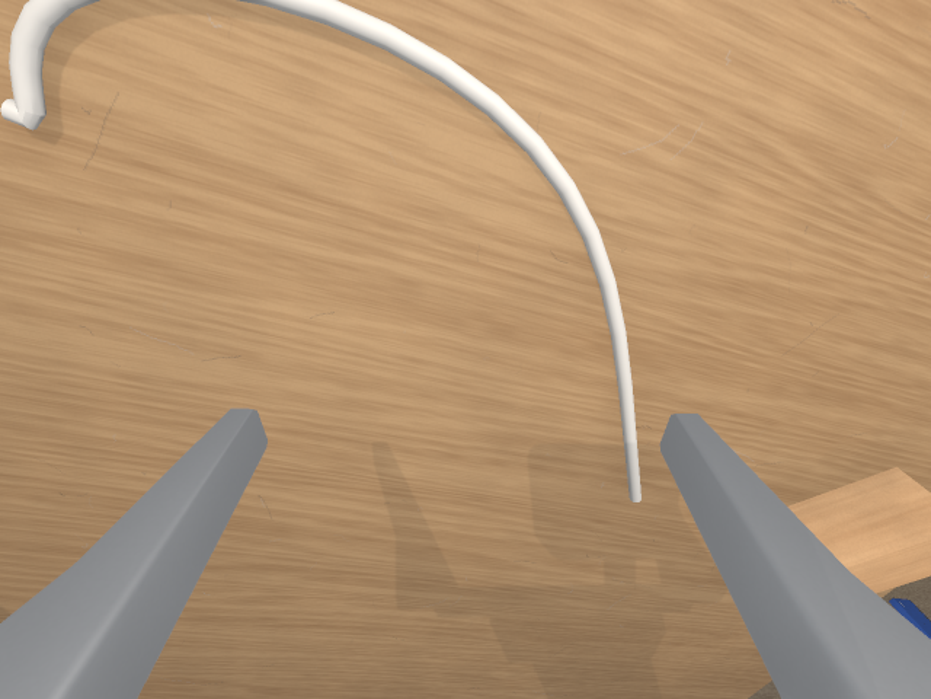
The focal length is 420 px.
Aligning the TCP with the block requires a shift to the right.
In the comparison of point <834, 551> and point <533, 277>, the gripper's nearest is point <533, 277>.
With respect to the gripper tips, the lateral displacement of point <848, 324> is 16.4 cm to the right.
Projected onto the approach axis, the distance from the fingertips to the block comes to 4.8 cm.
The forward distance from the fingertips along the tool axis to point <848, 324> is 7.5 cm.
